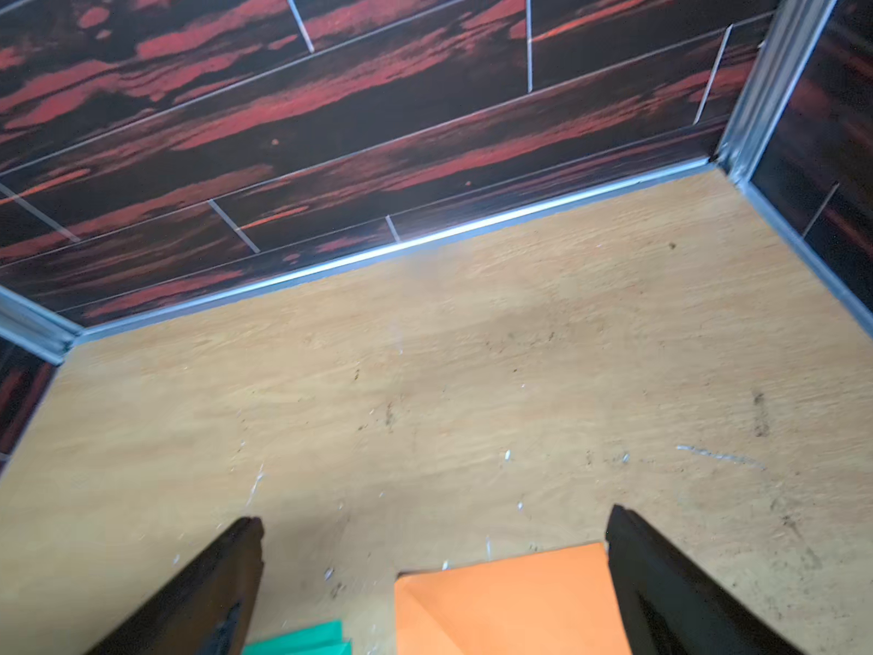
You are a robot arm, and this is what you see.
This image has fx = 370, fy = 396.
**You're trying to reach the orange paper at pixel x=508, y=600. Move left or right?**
right

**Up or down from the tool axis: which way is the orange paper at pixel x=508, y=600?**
down

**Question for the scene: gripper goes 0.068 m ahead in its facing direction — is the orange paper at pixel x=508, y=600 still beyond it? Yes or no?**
yes

